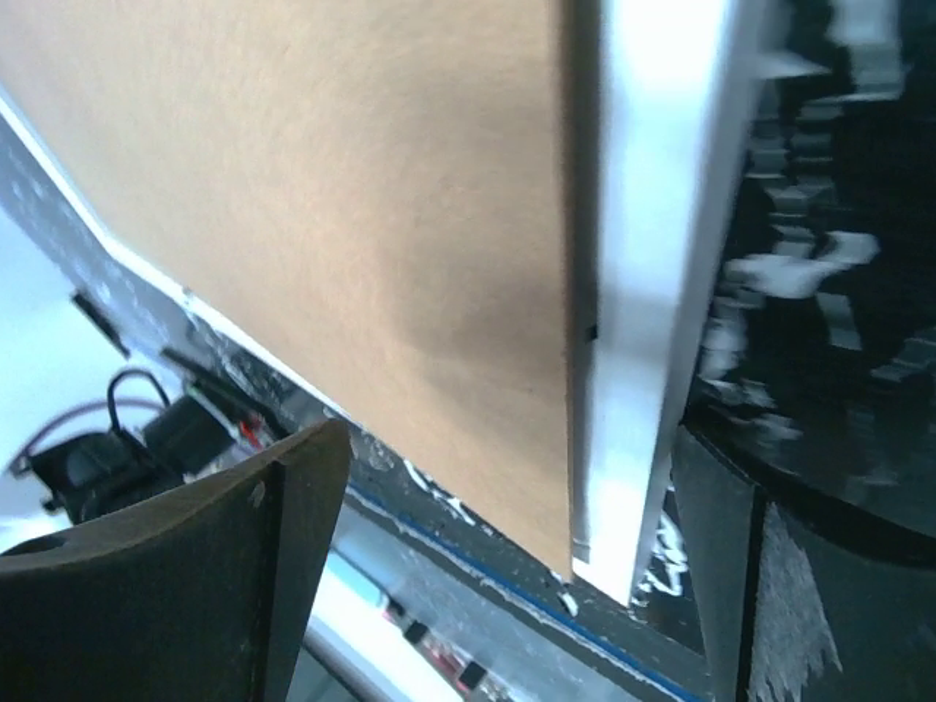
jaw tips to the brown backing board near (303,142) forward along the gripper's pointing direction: 0.055 m.
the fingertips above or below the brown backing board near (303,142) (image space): Below.
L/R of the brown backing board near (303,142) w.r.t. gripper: Left.
